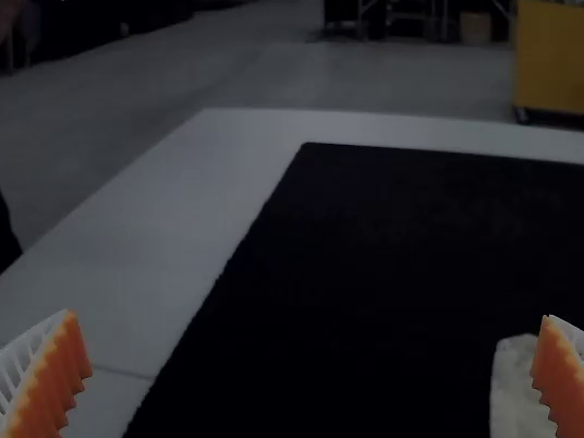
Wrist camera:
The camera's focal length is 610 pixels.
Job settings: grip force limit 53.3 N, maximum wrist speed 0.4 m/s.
Estimate, in the real 3D scene, the distance from pixel (571,16) to the spot near (516,416). Roughly 332.7 centimeters
depth of the spot near (516,416) Roughly 36.5 centimeters
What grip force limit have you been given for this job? My grip force limit is 53.3 N.
Let me know the depth of pixel (525,345). Roughly 43.7 centimeters
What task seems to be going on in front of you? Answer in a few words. Unclear; perhaps reaching for a whitish item.
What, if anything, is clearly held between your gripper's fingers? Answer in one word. Nothing
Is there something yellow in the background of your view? Yes, at the upper right.
